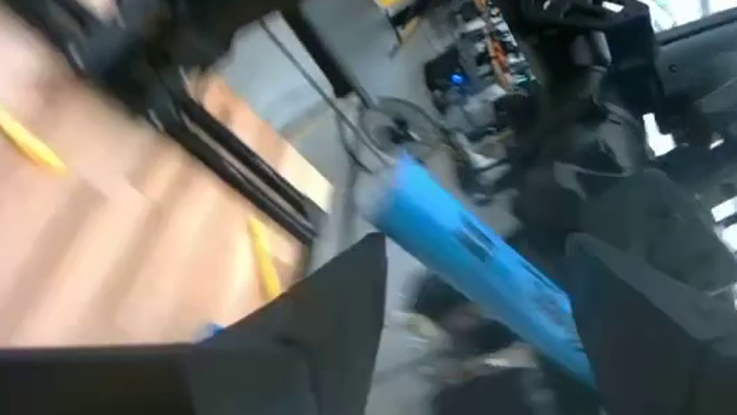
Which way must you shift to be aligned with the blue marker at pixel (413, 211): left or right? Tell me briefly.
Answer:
Hmm, left.
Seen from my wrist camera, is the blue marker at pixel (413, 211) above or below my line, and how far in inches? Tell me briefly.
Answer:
Should be 0.4 inches up.
